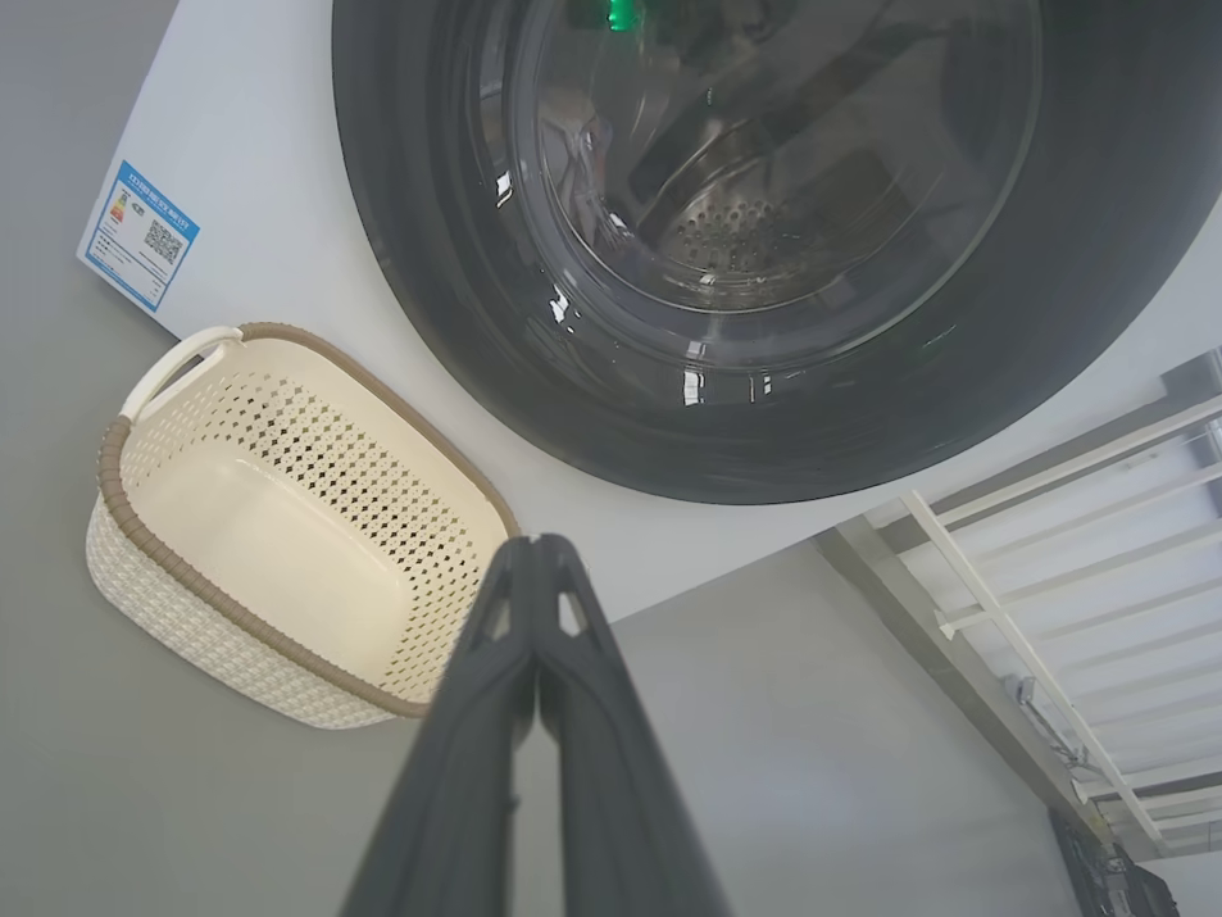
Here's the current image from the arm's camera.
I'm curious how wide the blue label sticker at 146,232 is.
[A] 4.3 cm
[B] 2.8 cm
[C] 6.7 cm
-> [C]
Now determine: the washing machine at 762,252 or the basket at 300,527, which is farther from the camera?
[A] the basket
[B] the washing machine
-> [A]
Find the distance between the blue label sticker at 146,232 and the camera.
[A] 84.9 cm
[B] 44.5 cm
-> [B]
